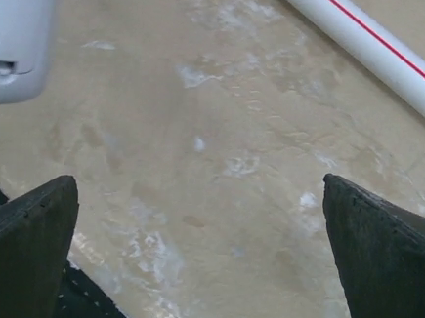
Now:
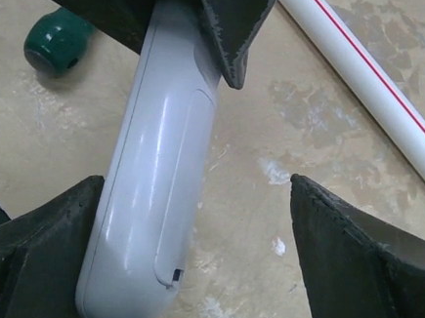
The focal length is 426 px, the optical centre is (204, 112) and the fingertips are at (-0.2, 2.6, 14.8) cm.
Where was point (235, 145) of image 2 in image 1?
[149, 59]
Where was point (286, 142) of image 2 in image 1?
[199, 46]
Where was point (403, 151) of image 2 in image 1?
[324, 31]
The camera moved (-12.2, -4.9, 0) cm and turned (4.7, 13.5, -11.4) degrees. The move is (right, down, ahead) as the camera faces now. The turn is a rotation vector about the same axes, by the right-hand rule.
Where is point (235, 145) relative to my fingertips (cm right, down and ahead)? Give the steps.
Same point in image 1: (149, 59)
Lens distortion: small
Corrected for the turn = (149, 59) rotated by (-4.7, -13.5, 11.4) degrees = (52, 71)
Parallax in x = 52 - 235 = -183 px
Pixels from centre = 52 - 204 = -152 px
Depth = (focal length * move right - pixels from centre * move ahead) / parallax = (426 * (-12.2) - (-152) * 0) / (-183) = (-5197.2 - 0) / (-183) = -5197.2 / (-183) = 28.4 cm
Right of the camera = (x - centre x) * depth / focal length = (235 - 204) * 28.4 / 426 = 2.1 cm
Down from the camera = (y - centre y) * depth / focal length = (145 - 112) * 28.4 / 426 = 2.2 cm
From the fingertips = (right, down, depth) - fingertips = (2.1, 2.2, 28.4) - (-0.2, 2.6, 14.8) = (2.3, -0.4, 13.6) cm
Would the fingertips close on that exact spot? no
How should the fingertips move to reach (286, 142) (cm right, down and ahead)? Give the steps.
Same point in image 1: (199, 46)
Lens distortion: small
Corrected for the turn = (199, 46) rotated by (-4.7, -13.5, 11.4) degrees = (108, 70)
Parallax in x = 108 - 286 = -178 px
Pixels from centre = 108 - 204 = -96 px
Depth = (focal length * move right - pixels from centre * move ahead) / parallax = (426 * (-12.2) - (-96) * 0) / (-178) = (-5197.2 - 0) / (-178) = -5197.2 / (-178) = 29.2 cm
Right of the camera = (x - centre x) * depth / focal length = (286 - 204) * 29.2 / 426 = 5.6 cm
Down from the camera = (y - centre y) * depth / focal length = (142 - 112) * 29.2 / 426 = 2.1 cm
From the fingertips = (right, down, depth) - fingertips = (5.6, 2.1, 29.2) - (-0.2, 2.6, 14.8) = (5.8, -0.5, 14.4) cm
Would the fingertips close on that exact spot? no
